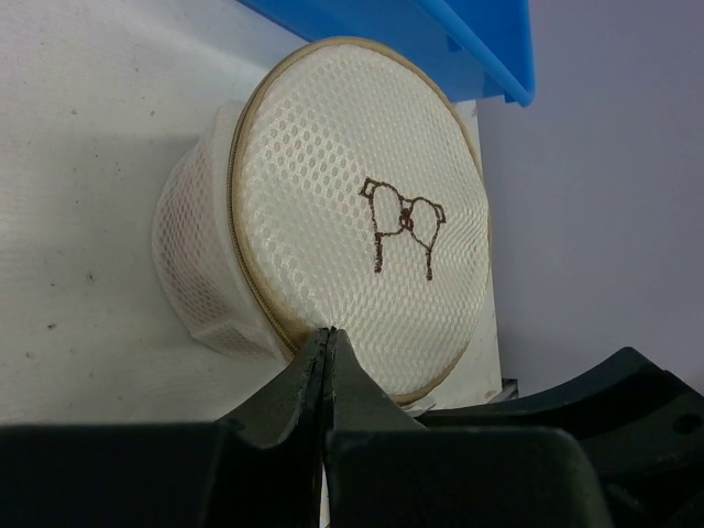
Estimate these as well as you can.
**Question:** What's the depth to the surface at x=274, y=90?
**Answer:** Roughly 15.7 cm.

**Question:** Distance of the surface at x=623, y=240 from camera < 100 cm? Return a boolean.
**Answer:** True

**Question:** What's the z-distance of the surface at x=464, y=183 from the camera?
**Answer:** Roughly 22.2 cm.

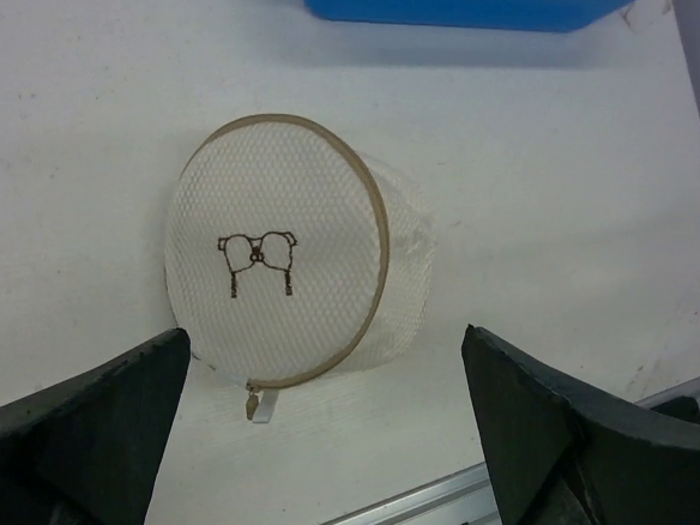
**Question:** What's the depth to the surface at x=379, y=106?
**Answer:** Roughly 42.3 cm.

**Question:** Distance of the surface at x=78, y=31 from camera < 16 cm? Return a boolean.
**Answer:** False

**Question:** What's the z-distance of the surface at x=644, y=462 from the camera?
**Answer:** Roughly 6.0 cm.

